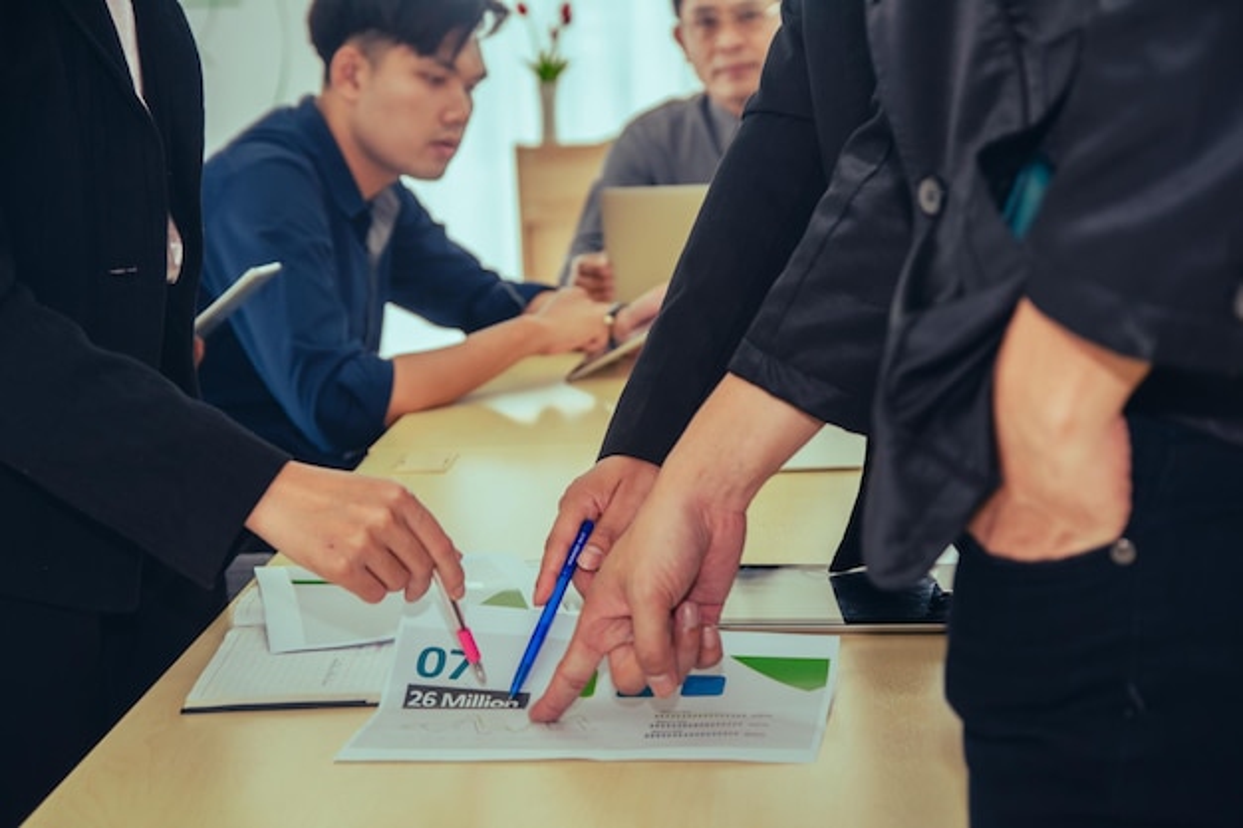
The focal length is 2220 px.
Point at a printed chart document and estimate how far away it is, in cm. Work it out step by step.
Position in the image: (600, 721)
Endpoints: (382, 697), (827, 701)
Apparent size = sqrt((827 - 382)^2 + (701 - 697)^2) = 445 px
Physical size ≈ 29.5 cm
Depth = focal length * physical size / apparent size = 2220 * 29.5 / 445 = 147.2 cm
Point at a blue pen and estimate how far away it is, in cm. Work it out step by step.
Position in the image: (551, 608)
Endpoints: (511, 697), (590, 521)
Apparent size = sqrt((590 - 511)^2 + (697 - 521)^2) = 193 px
Physical size ≈ 13.3 cm
Depth = focal length * physical size / apparent size = 2220 * 13.3 / 193 = 153.0 cm
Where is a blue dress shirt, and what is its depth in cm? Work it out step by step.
Position in the image: (320, 288)
Endpoints: (284, 110), (356, 463)
Apparent size = sqrt((356 - 284)^2 + (463 - 110)^2) = 360 px
Physical size ≈ 43.1 cm
Depth = focal length * physical size / apparent size = 2220 * 43.1 / 360 = 265.8 cm
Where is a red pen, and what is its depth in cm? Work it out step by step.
Position in the image: (463, 634)
Endpoints: (435, 570), (485, 686)
Apparent size = sqrt((485 - 435)^2 + (686 - 570)^2) = 126 px
Physical size ≈ 8.6 cm
Depth = focal length * physical size / apparent size = 2220 * 8.6 / 126 = 151.5 cm
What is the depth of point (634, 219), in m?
2.70
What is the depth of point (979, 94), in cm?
112.7
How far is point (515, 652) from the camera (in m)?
1.55
